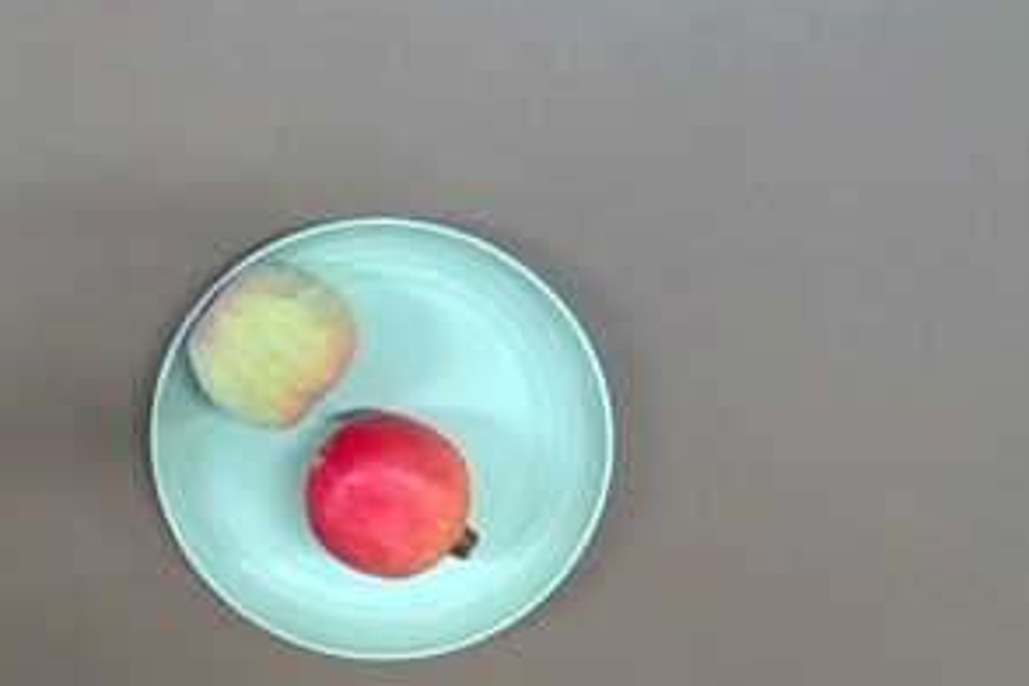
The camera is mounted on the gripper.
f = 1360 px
Would placing the plate at x=470, y=344 require less free space than placing the yellowish-green fruit at x=274, y=337?
No

If I flick the yellowish-green fruit at x=274, y=337 sideways toward whichever left-or-right border of the image is closest, does it go right or left?
Left

If the photo is rotated 90 degrees clockwise, which ends up farther left: the red fruit at x=390, y=488 or the yellowish-green fruit at x=274, y=337?
The red fruit

Suppose a life-size photo of the plate at x=470, y=344 is scaled to the real-world size of the yellowish-green fruit at x=274, y=337. Does it get reduced?
Yes

